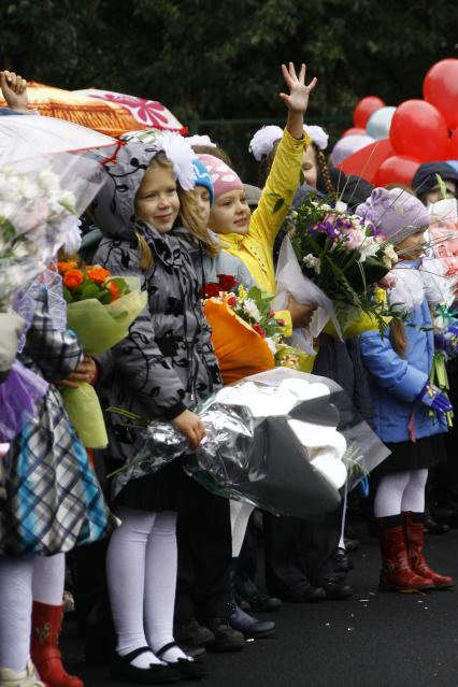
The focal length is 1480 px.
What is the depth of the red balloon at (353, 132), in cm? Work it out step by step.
Edges: (342, 134), (365, 132)
True size ≈ 22.0 cm
Apparent size = √((365 − 342)² + (134 − 132)²) = 23 px
Depth = focal length × true size / apparent size = 1480 × 22.0 / 23 = 1415.7 cm
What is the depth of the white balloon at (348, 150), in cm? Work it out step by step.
Edges: (331, 165), (370, 137)
True size ≈ 41.7 cm
Apparent size = √((370 − 331)² + (165 − 137)²) = 48 px
Depth = focal length × true size / apparent size = 1480 × 41.7 / 48 = 1285.8 cm
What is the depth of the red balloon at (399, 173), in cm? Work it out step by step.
Edges: (373, 182), (420, 165)
True size ≈ 35.5 cm
Apparent size = √((420 − 373)² + (182 − 165)²) = 50 px
Depth = focal length × true size / apparent size = 1480 × 35.5 / 50 = 1050.8 cm
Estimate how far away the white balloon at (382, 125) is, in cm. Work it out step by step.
Edges: (385, 106), (375, 140)
True size ≈ 31.0 cm
Apparent size = √((385 − 375)² + (140 − 106)²) = 35 px
Depth = focal length × true size / apparent size = 1480 × 31.0 / 35 = 1310.9 cm
